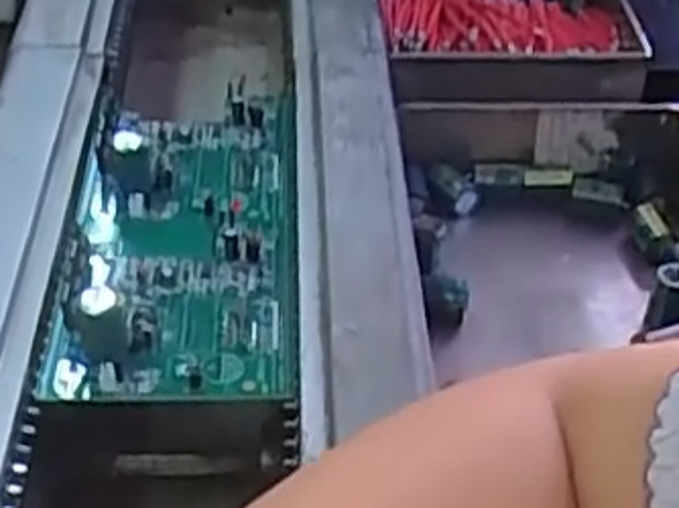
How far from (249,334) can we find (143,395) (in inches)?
2.00

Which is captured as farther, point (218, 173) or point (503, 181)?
point (503, 181)

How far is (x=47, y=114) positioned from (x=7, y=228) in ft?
0.321

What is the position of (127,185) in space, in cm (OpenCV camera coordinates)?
(-9.6, -3.1, 52.9)

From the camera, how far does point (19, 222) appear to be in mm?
491

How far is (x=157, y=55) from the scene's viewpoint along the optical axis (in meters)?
0.891

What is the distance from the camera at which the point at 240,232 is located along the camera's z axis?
51.5cm

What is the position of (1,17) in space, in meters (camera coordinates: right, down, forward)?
(-0.207, -0.144, 0.721)

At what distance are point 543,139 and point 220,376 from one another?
0.257m

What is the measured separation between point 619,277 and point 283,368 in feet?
0.681

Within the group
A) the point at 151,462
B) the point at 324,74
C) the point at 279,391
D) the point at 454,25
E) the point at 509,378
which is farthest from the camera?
the point at 454,25

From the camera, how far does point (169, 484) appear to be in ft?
1.647

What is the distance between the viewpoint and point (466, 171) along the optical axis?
618mm

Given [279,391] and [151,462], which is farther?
[151,462]

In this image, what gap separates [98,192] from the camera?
0.535 metres

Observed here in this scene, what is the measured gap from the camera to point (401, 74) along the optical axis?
0.635m

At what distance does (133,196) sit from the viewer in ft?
1.732

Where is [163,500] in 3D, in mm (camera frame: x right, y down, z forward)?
(-77, 107, 505)

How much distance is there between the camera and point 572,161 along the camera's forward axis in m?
0.625

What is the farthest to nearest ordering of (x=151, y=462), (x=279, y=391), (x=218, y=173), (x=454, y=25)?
(x=454, y=25) > (x=218, y=173) > (x=151, y=462) > (x=279, y=391)

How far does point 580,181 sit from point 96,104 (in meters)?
0.253

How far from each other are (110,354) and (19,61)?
0.779 ft

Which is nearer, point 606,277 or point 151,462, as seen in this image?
point 151,462
